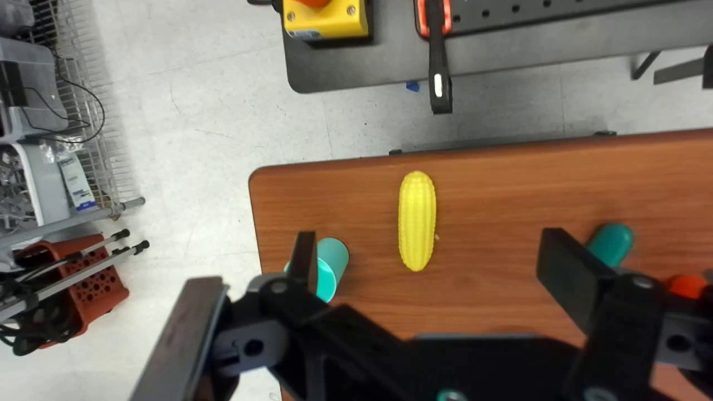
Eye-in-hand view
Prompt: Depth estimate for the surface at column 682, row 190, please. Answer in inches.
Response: 13.0 in

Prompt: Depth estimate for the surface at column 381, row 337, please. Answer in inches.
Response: 3.5 in

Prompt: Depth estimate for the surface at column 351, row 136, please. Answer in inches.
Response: 47.4 in

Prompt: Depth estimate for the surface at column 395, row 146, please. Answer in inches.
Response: 46.0 in

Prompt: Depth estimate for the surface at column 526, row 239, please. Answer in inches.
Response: 14.5 in

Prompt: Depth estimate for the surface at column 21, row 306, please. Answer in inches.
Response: 41.0 in

